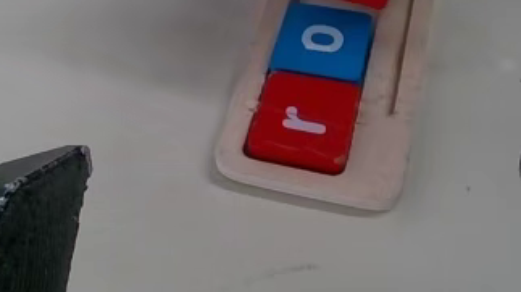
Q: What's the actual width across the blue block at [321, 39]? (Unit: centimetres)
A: approximately 3.0 centimeters
